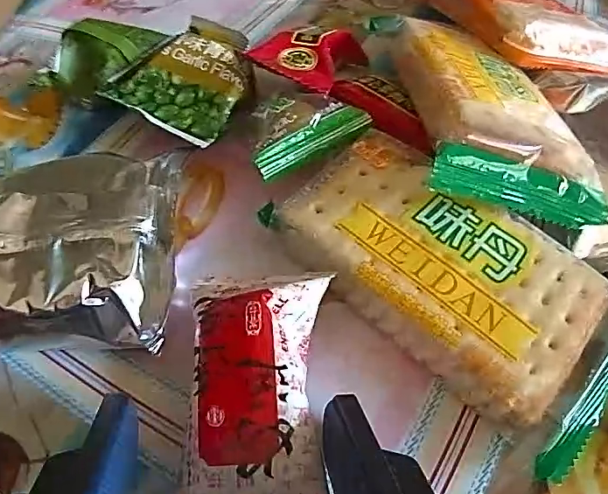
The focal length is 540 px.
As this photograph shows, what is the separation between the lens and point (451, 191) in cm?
13.4

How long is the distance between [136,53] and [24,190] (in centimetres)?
7.9

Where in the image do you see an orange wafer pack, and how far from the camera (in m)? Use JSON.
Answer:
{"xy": [515, 14], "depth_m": 0.179}

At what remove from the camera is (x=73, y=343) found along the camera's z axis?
5.31 inches

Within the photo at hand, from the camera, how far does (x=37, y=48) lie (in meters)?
0.252

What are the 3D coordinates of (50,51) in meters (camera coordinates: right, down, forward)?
(-0.131, -0.106, 0.248)

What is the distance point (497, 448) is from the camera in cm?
12.0

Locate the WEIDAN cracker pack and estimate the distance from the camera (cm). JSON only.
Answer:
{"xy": [445, 276], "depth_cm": 12.9}

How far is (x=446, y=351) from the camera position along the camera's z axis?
0.122 metres

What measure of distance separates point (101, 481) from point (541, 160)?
5.15 inches

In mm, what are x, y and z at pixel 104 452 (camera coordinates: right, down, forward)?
(-36, 38, 88)

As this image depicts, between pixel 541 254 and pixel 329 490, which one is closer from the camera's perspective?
pixel 329 490

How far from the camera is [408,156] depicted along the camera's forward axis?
15.5 cm

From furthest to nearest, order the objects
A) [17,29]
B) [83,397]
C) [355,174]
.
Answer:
[17,29] > [355,174] > [83,397]

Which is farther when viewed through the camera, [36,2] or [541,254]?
[36,2]

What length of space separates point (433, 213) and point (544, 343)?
1.77 inches

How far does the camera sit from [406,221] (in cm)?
14.0

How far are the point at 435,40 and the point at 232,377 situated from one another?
0.134 meters

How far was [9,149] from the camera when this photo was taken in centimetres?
19.7
